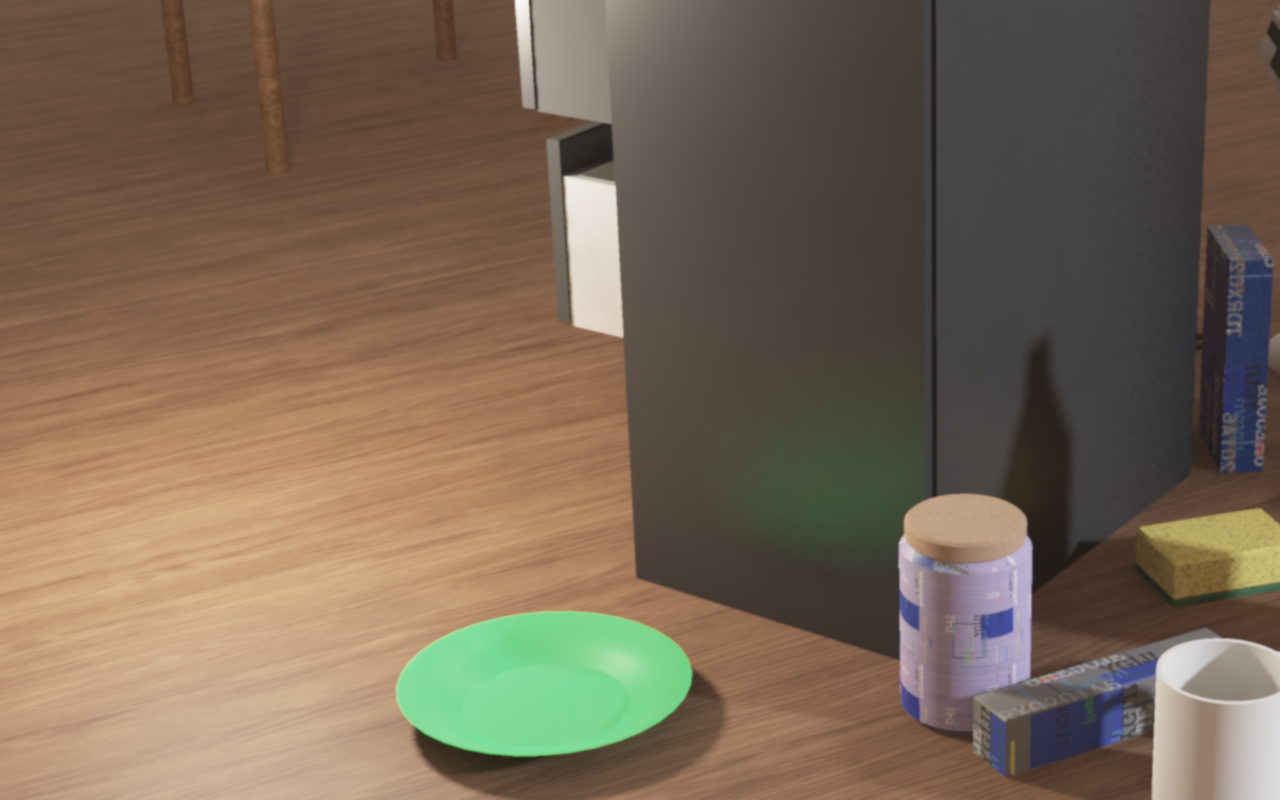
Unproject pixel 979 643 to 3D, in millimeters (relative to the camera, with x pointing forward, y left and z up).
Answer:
(1613, -223, -160)

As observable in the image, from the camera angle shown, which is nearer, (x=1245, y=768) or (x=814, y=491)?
(x=1245, y=768)

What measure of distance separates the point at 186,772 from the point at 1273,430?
98.0cm

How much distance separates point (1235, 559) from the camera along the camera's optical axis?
179.7 cm

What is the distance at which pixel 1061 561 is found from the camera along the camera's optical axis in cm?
185.9

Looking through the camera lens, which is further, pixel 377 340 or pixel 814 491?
pixel 377 340

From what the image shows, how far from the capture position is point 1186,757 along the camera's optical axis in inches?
59.35

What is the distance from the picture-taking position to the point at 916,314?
163.6 cm

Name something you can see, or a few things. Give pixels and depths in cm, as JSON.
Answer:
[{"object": "box", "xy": [1071, 709], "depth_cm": 159.8}]

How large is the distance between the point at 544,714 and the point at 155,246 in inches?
46.43

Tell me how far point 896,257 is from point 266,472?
2.310 ft

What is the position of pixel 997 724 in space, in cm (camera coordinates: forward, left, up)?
(158.6, -23.1, -21.0)

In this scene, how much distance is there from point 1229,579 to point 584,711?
49.1 centimetres

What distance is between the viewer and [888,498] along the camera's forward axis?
5.587ft

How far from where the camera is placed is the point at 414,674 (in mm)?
1717

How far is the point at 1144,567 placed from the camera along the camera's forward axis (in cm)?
183.9

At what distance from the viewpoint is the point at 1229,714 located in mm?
1483
